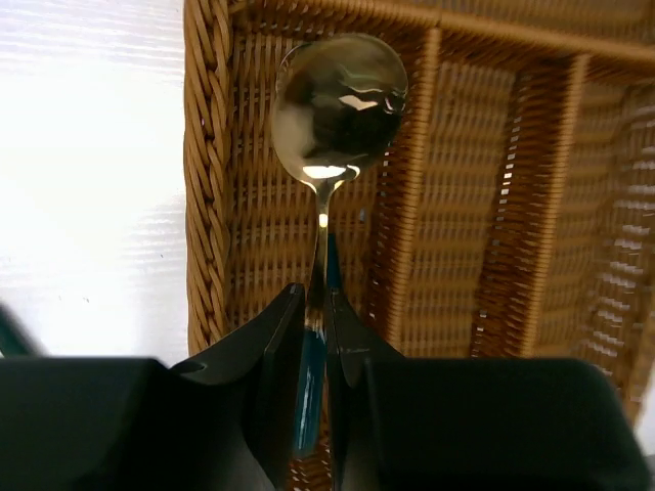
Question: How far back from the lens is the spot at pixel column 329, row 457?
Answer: ~0.259 m

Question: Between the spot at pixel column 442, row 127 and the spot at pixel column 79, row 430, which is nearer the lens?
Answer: the spot at pixel column 79, row 430

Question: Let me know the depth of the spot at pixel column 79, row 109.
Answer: ~0.202 m

